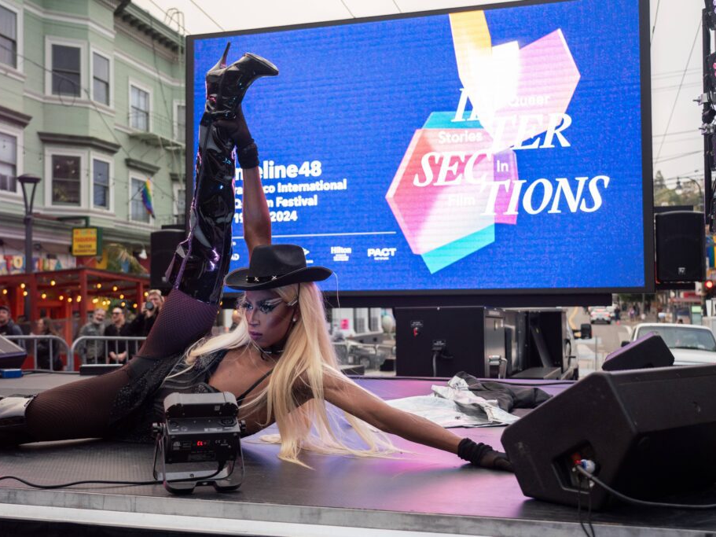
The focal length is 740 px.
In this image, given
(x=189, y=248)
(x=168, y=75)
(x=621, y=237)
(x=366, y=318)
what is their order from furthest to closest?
(x=366, y=318) → (x=168, y=75) → (x=621, y=237) → (x=189, y=248)

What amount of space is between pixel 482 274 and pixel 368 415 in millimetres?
3871

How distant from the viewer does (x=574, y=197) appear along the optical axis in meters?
5.93

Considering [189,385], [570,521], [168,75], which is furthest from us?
[168,75]

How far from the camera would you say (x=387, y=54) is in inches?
252

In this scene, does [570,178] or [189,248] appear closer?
[189,248]

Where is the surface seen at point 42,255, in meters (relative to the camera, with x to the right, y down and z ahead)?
(-6.86, -0.29, 15.87)

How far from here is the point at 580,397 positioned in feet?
5.83

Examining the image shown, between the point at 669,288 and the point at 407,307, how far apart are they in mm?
2173

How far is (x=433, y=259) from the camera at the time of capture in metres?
6.21

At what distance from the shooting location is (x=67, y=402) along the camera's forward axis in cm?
275

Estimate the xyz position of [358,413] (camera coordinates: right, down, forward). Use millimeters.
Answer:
(0, 477, 2411)

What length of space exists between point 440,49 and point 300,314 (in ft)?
14.0

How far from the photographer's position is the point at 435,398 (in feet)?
12.8

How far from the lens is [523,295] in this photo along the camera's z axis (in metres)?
6.09

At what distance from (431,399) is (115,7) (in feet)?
55.0

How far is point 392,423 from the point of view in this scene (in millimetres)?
2327

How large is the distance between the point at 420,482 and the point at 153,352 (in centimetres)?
122

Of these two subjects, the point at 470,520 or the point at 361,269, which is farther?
the point at 361,269

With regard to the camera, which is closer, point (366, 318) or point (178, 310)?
point (178, 310)

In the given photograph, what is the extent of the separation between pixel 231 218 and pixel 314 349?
998 mm

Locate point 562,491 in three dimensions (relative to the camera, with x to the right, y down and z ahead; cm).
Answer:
(52, 57, 190)

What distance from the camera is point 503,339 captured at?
21.9 feet
